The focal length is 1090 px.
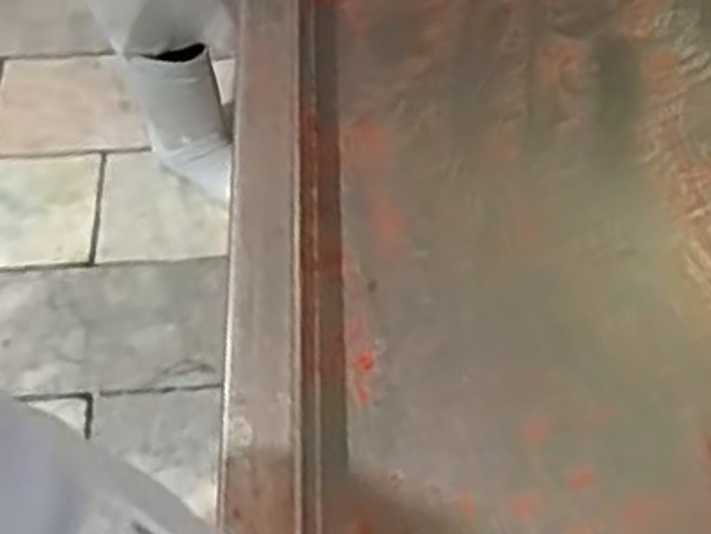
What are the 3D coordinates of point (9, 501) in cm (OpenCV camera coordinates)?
(-11.0, 7.4, 36.1)

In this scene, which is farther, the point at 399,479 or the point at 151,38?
the point at 151,38

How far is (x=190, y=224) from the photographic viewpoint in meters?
1.620

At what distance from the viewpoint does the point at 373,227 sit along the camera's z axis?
63.8cm

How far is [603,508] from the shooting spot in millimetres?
560

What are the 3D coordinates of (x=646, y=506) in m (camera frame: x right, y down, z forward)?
(0.149, 0.123, 0.558)

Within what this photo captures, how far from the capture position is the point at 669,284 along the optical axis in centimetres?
62.5

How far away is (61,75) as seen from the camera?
1.793 m

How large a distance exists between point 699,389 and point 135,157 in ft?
3.997

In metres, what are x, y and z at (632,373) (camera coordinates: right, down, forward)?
(0.152, 0.058, 0.594)

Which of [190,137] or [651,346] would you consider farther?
[190,137]

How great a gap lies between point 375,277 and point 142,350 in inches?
36.67

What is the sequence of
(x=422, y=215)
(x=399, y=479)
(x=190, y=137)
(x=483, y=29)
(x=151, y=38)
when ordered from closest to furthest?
1. (x=399, y=479)
2. (x=422, y=215)
3. (x=483, y=29)
4. (x=151, y=38)
5. (x=190, y=137)

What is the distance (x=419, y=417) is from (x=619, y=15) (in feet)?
1.071

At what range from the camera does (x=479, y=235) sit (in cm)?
63.8

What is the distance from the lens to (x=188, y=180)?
1.649m

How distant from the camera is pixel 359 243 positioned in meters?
0.631

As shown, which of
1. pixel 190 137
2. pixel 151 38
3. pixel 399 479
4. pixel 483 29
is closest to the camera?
pixel 399 479

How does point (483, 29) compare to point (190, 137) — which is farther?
point (190, 137)

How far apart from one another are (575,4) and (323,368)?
12.38 inches

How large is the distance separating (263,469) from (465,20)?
1.118 feet

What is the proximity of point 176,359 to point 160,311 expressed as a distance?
94 mm

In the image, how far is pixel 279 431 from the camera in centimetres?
54.2
